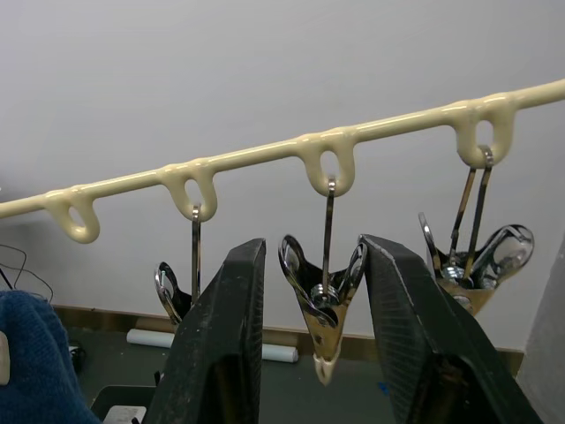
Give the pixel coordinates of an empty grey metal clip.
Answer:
(323, 305)

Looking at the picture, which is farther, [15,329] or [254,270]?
[15,329]

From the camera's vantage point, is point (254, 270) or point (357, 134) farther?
point (357, 134)

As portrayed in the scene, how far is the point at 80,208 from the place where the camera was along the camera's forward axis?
150 mm

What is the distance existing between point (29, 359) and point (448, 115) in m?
0.203

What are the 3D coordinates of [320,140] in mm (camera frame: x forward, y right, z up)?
(119, 13, 23)

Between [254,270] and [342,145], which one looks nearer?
[254,270]

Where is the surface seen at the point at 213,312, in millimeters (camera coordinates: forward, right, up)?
(69, -14, -21)

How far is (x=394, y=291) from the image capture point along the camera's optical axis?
0.252 feet

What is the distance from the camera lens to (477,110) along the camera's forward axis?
0.407 ft

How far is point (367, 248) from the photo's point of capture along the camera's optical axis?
10.1 cm

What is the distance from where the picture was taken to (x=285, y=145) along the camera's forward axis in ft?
0.422

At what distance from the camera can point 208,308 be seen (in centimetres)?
7.0

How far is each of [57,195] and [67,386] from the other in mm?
92

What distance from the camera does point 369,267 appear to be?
0.099 metres

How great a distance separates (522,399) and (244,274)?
0.187ft

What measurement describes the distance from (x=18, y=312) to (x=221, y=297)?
0.143m

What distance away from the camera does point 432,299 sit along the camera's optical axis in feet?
0.226
